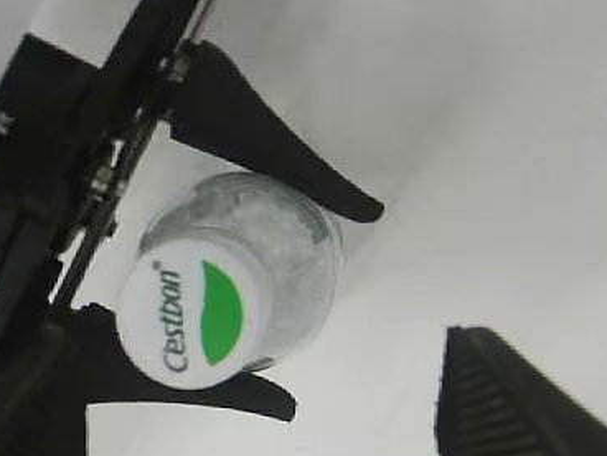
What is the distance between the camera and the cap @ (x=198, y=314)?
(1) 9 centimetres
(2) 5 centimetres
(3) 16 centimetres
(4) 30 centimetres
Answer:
3
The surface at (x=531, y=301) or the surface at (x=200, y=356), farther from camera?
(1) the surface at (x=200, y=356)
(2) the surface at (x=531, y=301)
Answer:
2
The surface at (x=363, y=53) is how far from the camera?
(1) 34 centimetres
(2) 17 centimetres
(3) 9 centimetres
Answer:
1
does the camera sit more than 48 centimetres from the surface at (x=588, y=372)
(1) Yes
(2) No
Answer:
2
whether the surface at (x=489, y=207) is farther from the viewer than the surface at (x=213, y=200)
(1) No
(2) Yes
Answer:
2
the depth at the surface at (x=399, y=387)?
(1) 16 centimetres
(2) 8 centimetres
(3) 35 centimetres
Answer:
3
